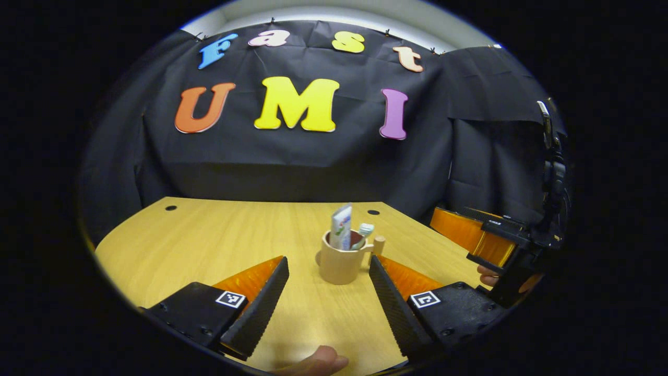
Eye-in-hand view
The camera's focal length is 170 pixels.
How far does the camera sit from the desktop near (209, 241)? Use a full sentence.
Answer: The range from the camera to the desktop near (209, 241) is 0.323 m.
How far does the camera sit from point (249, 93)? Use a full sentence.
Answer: The range from the camera to point (249, 93) is 0.413 m.
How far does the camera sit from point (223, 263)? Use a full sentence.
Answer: The range from the camera to point (223, 263) is 0.266 m.
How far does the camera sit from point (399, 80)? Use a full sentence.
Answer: The range from the camera to point (399, 80) is 0.502 m.
